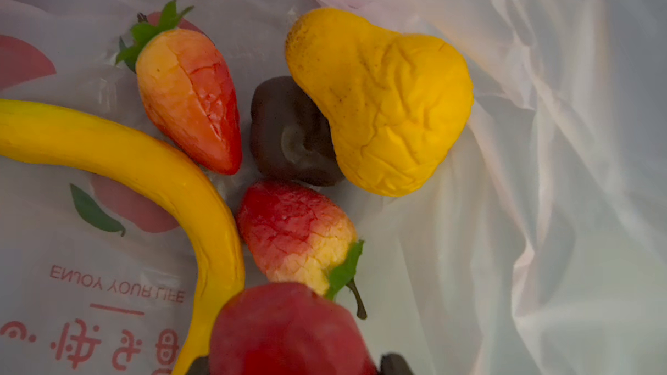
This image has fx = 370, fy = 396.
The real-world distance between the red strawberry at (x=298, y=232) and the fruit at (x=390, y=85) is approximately 3 inches.
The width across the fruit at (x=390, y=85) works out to 3 inches.
